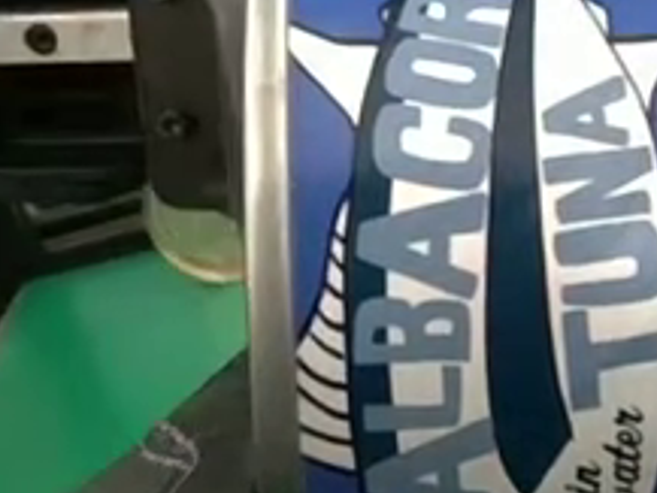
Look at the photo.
Need depth of the point at 143,258 from the camera. Report lengths in millimetres.
668
Need depth of the point at 201,412 from the camera. Report lengths in millimetres.
79
Need depth of the point at 277,300 from the camera. Report lengths in millimetres.
64
Need depth of the point at 470,382 from the camera. Report lengths in millimetres.
63
